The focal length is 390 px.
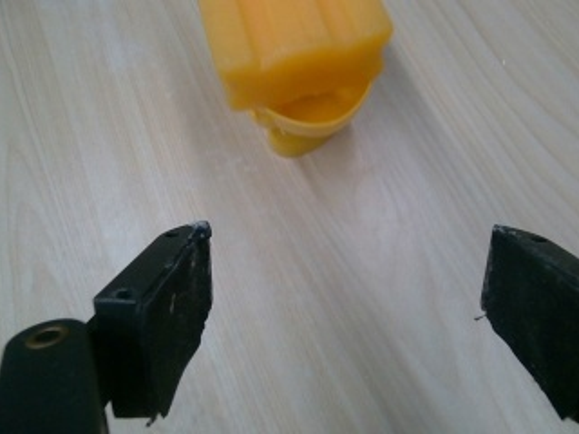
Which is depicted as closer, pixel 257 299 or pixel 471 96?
pixel 257 299

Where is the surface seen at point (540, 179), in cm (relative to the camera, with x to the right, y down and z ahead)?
(14.0, -2.1, 21.2)

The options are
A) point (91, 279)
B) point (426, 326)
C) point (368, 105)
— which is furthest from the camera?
point (368, 105)

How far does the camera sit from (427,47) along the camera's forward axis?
24.8 cm

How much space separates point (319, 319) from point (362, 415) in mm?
48

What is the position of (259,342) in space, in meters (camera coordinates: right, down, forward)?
(-0.015, 0.062, 0.196)

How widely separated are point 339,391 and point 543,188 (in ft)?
0.508

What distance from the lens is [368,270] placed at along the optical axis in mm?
203

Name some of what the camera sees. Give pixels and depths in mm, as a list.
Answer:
- toy (303, 62): 151 mm

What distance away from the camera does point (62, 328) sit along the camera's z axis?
0.066 metres

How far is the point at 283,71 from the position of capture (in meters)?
0.153

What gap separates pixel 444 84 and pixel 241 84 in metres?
0.145

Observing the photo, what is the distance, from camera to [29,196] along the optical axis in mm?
234

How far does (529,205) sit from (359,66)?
0.125 m

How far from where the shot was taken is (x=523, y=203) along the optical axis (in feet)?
0.683

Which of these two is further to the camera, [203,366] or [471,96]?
[471,96]

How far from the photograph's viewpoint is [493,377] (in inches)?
7.13

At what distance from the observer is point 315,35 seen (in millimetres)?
150
